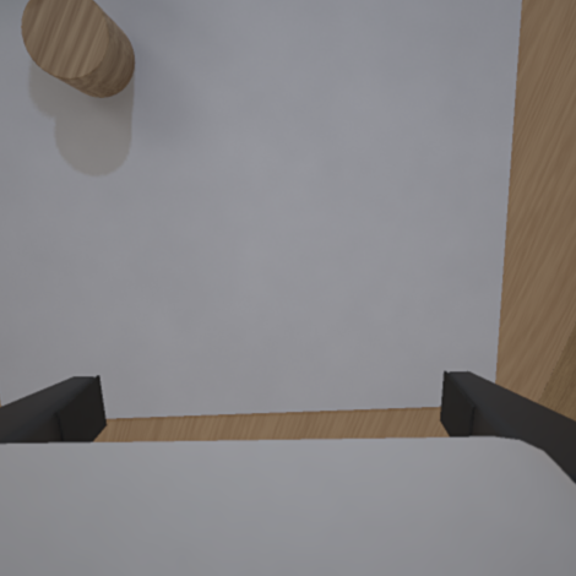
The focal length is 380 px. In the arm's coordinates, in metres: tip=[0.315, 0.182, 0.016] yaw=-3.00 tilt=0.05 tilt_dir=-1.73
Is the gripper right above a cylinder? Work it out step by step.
Cylinder: at (77, 42)
Where the gripper would land: (281, 332)
Offset right in the picture ≈ -0.072 m
Offset up in the picture ≈ 0.120 m
Picture right, in the arm's axes = (cos(yaw), sin(yaw)) = (cos(-3.00), sin(-3.00)) = (-0.990, -0.141)
Picture up, in the arm's axes = (-sin(yaw), cos(yaw)) = (0.141, -0.990)
Move = offset right × picture right + offset up × picture up = -0.072 × (-0.990, -0.141) + 0.120 × (0.141, -0.990) = (0.088, -0.109) m
Goal = tip + move = (0.315, 0.182) + (0.088, -0.109) = (0.403, 0.073) m
Length of the move = √(0.088² + (-0.109)²) = 0.140 m
Lined up (within 0.02 m)? 0.140 ≥ 0.02, so no
